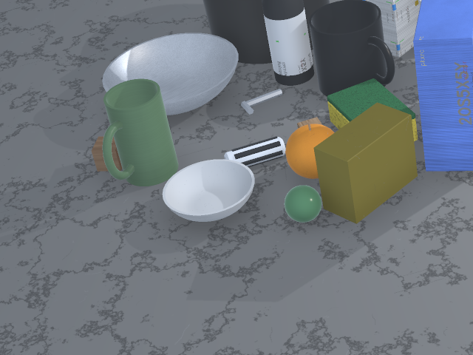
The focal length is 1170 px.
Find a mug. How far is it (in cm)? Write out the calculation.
Pixel: (139, 134)
Endpoints: (121, 82), (147, 186)
Size in the image = sqrt((147 - 121)**2 + (186 - 82)**2) = 107 px
True size ~ 12.3 cm
Depth = focal length * true size / size in the image = 1170 * 12.3 / 107 = 134.5 cm
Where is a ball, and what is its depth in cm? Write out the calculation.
Pixel: (303, 203)
Endpoints: (286, 195), (319, 212)
Size in the image = sqrt((319 - 286)**2 + (212 - 195)**2) = 37 px
True size ~ 3.9 cm
Depth = focal length * true size / size in the image = 1170 * 3.9 / 37 = 123.3 cm
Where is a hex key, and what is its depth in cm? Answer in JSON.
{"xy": [260, 100], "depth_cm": 146.3}
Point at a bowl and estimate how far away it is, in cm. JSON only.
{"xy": [178, 68], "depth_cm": 155.6}
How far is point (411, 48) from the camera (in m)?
1.51
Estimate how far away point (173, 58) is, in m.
1.56
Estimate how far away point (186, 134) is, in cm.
143.7
